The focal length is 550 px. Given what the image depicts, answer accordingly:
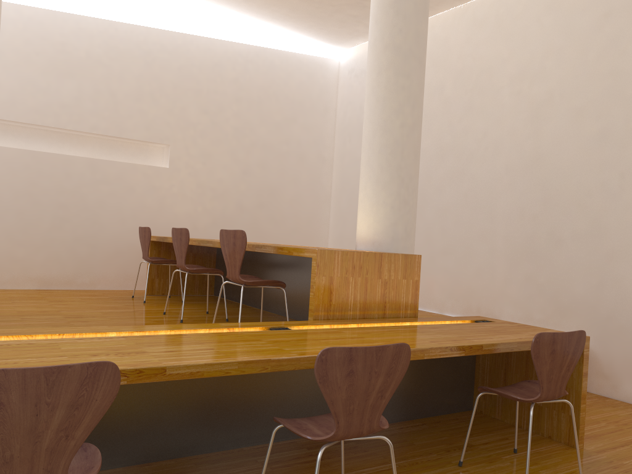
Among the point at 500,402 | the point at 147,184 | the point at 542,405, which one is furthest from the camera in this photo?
the point at 147,184

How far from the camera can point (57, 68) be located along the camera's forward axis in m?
5.53

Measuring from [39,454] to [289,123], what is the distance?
6058mm

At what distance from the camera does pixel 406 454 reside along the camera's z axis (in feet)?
8.87

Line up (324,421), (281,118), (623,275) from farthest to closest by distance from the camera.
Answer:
(281,118) → (623,275) → (324,421)

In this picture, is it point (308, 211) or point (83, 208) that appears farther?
point (308, 211)

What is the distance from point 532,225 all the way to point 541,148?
67 cm

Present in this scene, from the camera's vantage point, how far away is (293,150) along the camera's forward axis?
7.04 metres

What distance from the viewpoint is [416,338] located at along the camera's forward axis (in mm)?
2527

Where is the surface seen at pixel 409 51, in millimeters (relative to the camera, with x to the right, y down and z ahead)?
(652, -1293, 3816)

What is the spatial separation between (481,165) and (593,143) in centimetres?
111

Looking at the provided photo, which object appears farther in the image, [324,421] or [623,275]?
[623,275]

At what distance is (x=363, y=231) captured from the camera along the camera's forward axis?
388cm

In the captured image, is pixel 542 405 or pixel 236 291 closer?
pixel 542 405

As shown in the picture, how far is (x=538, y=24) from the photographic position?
4.80 meters

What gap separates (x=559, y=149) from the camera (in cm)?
456

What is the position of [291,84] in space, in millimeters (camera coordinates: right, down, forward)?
(-312, -1954, 7003)

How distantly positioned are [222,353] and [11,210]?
4.37 metres

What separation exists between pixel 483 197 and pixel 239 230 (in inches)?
112

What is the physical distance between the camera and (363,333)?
2.57 m

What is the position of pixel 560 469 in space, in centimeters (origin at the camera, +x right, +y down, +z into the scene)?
(118, 112, 264)

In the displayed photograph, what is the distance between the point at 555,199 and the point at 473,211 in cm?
87

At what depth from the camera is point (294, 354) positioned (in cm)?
200
